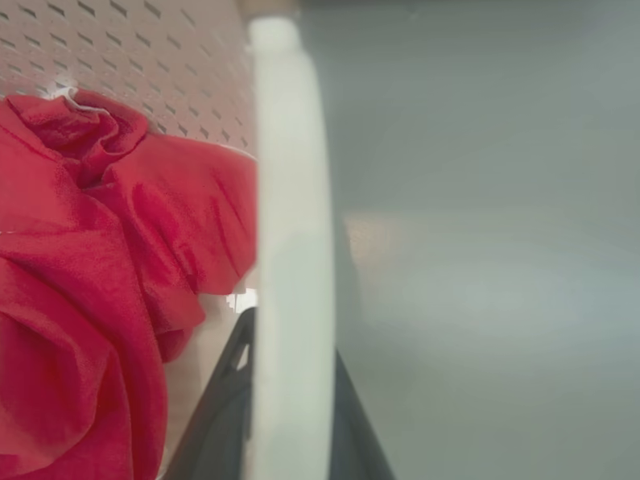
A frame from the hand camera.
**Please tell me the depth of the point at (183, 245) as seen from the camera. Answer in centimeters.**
About 16.1 cm.

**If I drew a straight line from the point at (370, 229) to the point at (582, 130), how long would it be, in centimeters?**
approx 9.8 cm

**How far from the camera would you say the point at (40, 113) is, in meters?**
Looks like 0.155 m.

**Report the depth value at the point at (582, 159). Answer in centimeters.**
Somewhere near 18.5 cm.

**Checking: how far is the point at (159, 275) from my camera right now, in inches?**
Estimated at 6.2 in.

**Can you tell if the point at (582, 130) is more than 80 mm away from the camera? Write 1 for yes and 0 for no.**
1

